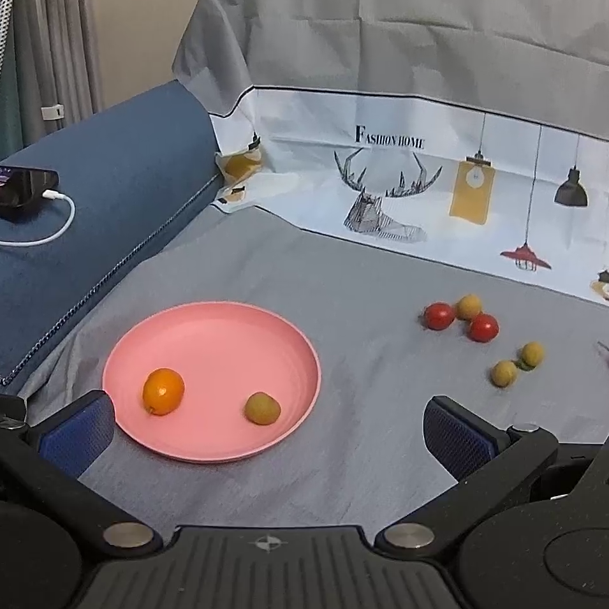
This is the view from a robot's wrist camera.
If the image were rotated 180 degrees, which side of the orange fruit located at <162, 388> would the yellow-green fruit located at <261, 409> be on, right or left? left
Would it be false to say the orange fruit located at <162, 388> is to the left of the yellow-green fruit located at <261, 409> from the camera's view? no
